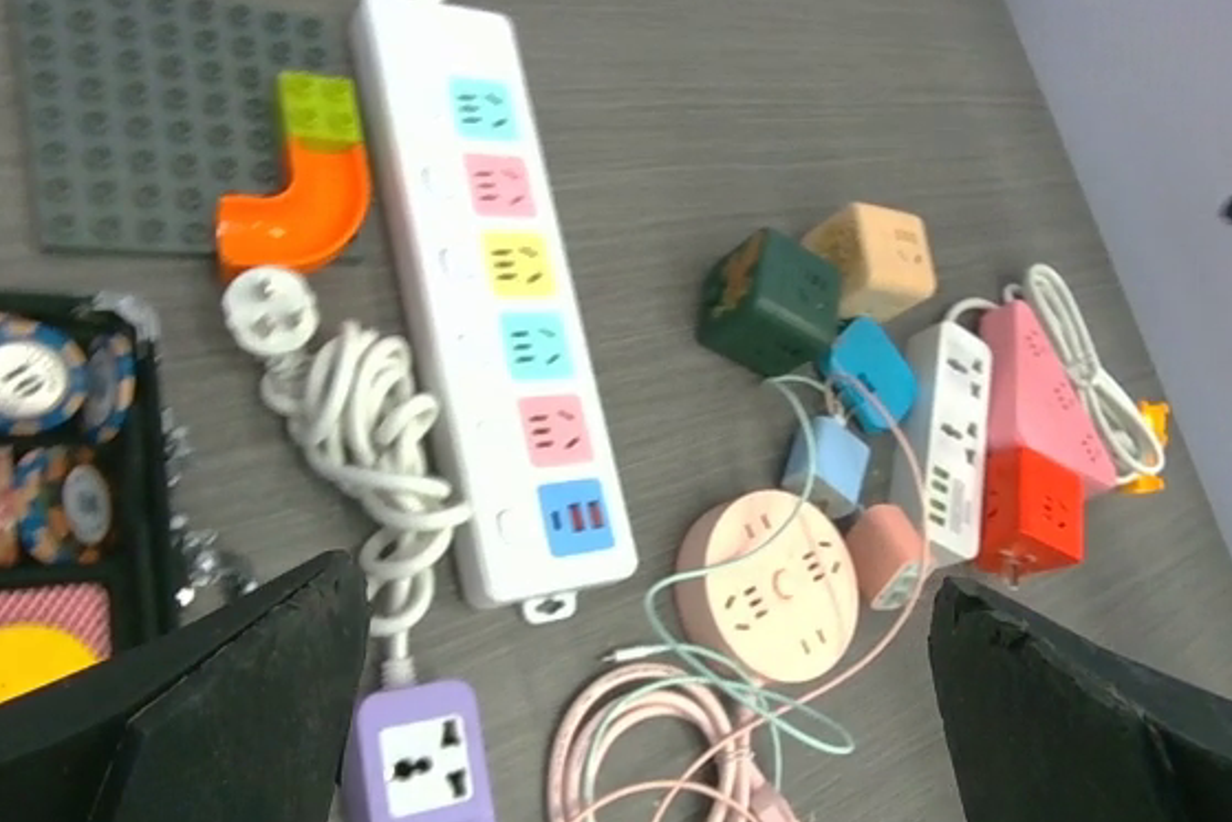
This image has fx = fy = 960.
**From the camera's view, is the claim 'the round pink block located at (765, 585) is not right of the long white power strip' mistaken?**
yes

**In the sentence 'the round pink block located at (765, 585) is ___ than the white plug', which word makes the sentence true, smaller or bigger?**
bigger

**If the image is read out row by row starting from the top, is the white plug reached after the round pink block located at (765, 585)?**
no

**Sharing only one half of the picture, left or right, which half would mostly show the white plug?**
left

**If the long white power strip were pushed straight toward the round pink block located at (765, 585), which way would it move from the camera's view, right or left?**
right

**On a crowded shelf, which would be harder to squeeze into a gap, the round pink block located at (765, 585) or the white plug?**
the round pink block

